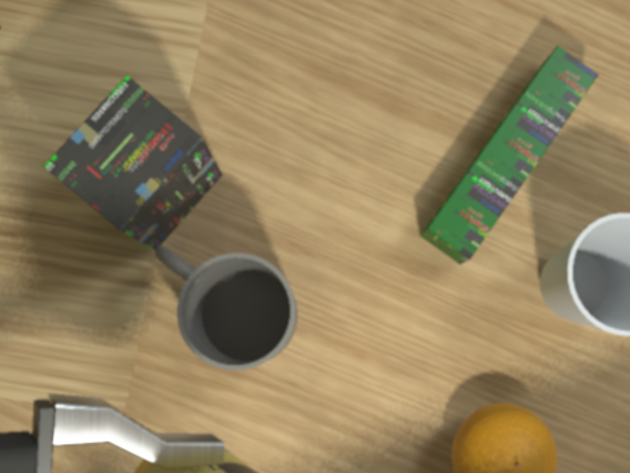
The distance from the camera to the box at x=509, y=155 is 61.3 centimetres.
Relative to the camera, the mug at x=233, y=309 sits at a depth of 63.9 centimetres.
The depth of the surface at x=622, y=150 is 65.9 centimetres.
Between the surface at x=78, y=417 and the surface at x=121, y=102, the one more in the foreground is the surface at x=78, y=417.
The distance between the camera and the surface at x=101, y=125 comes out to 53.2 centimetres.
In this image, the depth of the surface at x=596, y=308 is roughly 63.9 centimetres.
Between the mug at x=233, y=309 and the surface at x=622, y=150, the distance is 34.0 centimetres.
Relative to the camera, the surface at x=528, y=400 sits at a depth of 63.4 centimetres.
